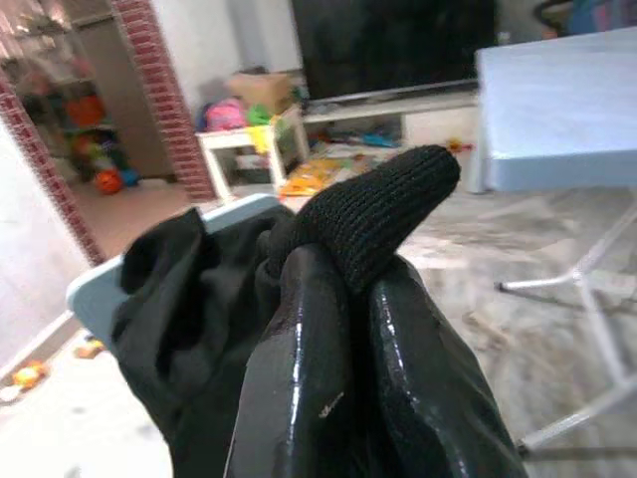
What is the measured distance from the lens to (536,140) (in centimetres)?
47.4

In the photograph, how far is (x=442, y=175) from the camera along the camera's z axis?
8.6cm

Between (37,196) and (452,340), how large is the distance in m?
1.64

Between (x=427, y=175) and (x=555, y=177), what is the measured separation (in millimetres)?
433

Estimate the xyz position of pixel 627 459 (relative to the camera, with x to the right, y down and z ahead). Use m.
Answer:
(0.642, 0.462, 0.824)

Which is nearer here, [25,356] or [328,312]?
[328,312]

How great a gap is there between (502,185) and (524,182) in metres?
0.02

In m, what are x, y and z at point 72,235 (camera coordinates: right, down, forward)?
(-0.917, -0.011, 1.462)

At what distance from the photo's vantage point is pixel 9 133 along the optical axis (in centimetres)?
128.0

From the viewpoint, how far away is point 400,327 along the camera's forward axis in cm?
6.3

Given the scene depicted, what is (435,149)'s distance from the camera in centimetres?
9.0

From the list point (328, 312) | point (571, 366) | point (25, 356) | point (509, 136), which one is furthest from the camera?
point (25, 356)

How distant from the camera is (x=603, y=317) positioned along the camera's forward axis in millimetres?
1091

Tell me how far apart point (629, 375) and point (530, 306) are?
0.951 feet

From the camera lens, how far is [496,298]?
1226 millimetres

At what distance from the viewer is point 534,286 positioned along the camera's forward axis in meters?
1.22

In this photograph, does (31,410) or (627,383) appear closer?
(627,383)

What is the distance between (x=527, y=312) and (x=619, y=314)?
23.4cm

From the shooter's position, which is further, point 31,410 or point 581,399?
point 31,410

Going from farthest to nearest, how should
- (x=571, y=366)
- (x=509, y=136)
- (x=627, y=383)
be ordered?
(x=571, y=366)
(x=627, y=383)
(x=509, y=136)

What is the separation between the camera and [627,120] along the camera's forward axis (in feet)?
1.59

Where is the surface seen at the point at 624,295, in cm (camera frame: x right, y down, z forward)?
(87.8, 16.4, 113.4)

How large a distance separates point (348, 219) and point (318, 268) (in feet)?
0.04
